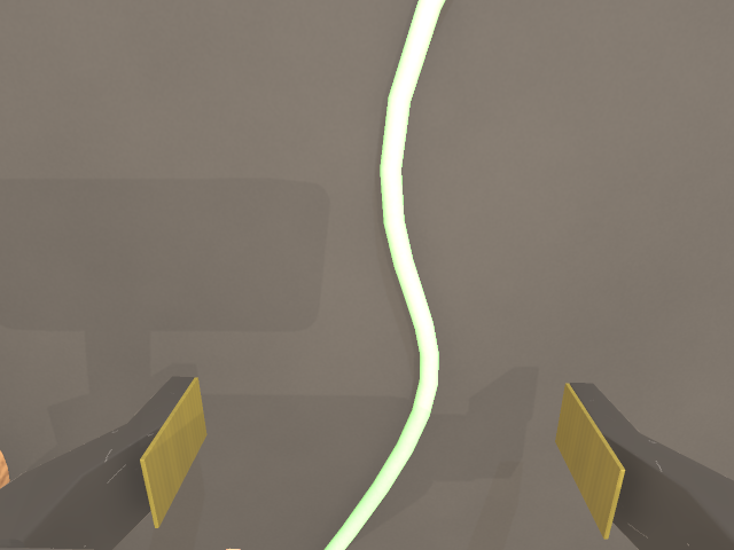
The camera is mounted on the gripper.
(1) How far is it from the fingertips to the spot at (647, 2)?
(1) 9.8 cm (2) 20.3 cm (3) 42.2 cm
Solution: (1)
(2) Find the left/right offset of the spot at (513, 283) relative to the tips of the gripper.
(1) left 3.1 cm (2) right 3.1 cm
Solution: (2)
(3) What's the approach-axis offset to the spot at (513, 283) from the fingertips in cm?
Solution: 1.5 cm.
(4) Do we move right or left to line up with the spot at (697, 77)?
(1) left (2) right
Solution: (2)
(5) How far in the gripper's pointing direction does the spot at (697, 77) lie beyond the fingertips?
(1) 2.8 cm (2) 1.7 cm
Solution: (2)
